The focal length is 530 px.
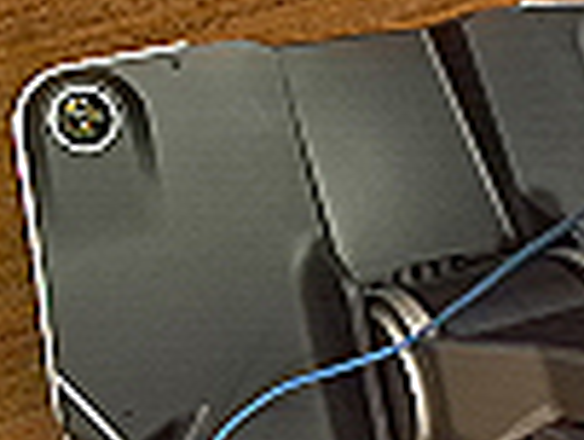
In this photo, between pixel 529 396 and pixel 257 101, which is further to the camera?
pixel 257 101

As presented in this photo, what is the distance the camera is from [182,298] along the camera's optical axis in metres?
0.413

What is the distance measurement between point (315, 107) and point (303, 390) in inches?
10.32

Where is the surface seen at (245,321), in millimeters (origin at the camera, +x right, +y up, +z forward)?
(-37, -80, 416)

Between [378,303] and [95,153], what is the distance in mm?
251

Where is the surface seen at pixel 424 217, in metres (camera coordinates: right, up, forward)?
(0.124, 0.003, 0.496)

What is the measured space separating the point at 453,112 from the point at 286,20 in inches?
11.72

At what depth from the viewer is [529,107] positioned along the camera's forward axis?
1.712ft

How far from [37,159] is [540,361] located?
37.5 cm

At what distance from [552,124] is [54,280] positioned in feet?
1.568

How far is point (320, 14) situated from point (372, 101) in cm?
24.4

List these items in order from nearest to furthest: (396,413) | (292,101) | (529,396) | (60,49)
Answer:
(529,396) < (396,413) < (292,101) < (60,49)

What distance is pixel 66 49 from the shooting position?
0.709 meters

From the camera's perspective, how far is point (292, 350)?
415 millimetres

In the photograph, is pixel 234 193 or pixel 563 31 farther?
pixel 563 31

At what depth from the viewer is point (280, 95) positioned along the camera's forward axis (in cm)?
46.3

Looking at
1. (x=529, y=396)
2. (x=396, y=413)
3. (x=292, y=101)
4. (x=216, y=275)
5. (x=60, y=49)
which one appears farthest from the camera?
(x=60, y=49)

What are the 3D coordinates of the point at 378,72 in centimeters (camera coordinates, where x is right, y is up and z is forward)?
(8.8, 15.1, 53.5)

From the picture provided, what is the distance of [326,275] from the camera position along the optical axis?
1.423 feet

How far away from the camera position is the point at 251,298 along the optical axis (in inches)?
16.55

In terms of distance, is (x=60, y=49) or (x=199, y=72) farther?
(x=60, y=49)

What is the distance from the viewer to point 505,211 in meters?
0.511

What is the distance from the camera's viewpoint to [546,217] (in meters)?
0.499
